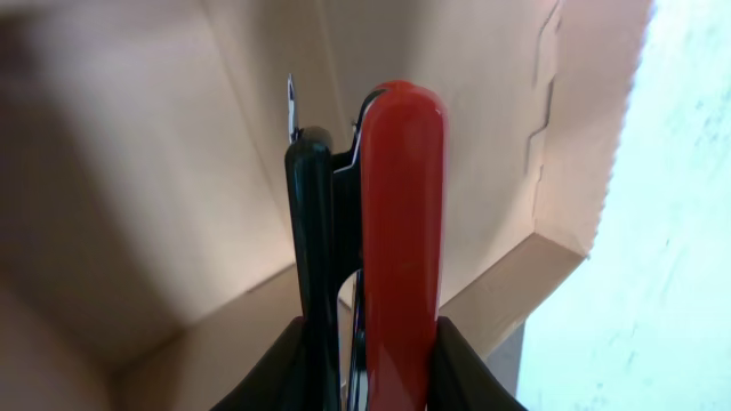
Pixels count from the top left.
How far apart are point x=42, y=86 and point x=252, y=95 in real space, point to point in cm? -> 9.1
How far from point x=219, y=191 is point x=511, y=155 in cm? -> 16.9
Depth ordering question: point x=42, y=86 in front of point x=511, y=155 relative to the camera? Yes or no? -> yes
Can you tell how far point x=557, y=359 is from the camera in cm? -> 58.8
How far back from the lens is point x=252, y=95 in cm? -> 20.8
How far into the scene is point x=580, y=125, counting from the camera in cm? -> 20.3
